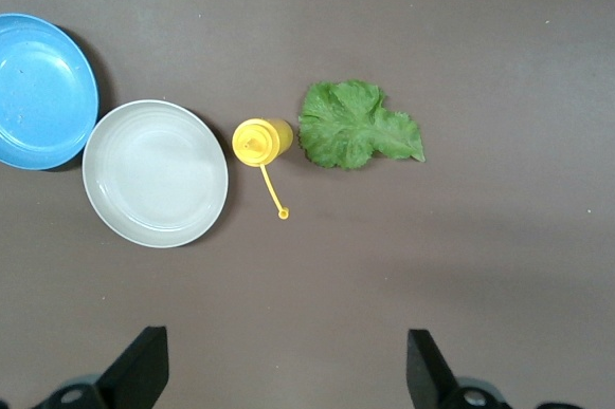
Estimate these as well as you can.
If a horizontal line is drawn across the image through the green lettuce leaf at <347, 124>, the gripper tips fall below it.
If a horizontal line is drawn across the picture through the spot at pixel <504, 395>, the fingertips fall above it.
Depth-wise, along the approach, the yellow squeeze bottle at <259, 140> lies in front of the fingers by 23.7 cm.
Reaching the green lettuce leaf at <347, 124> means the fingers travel 5.2 cm right, 10.1 cm up and 36.8 cm forward.
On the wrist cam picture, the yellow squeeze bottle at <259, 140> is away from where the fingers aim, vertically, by 8.0 cm up.
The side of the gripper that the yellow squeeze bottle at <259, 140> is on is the left.
